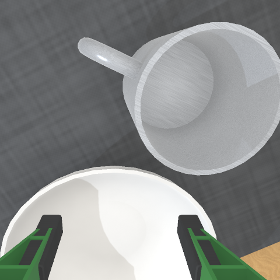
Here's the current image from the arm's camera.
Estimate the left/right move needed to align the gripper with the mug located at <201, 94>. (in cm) Something like 6.8 cm right.
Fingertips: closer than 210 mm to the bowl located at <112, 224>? yes
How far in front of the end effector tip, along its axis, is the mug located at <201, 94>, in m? That'd be 0.099 m.
